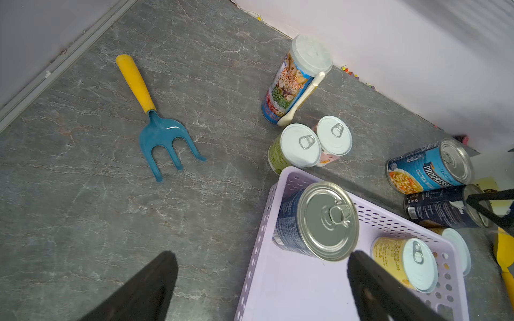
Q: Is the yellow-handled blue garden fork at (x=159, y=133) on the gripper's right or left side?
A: Left.
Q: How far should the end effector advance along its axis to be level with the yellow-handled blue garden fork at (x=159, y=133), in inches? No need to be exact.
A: 8 in.
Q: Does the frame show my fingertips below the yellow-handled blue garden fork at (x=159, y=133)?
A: Yes.
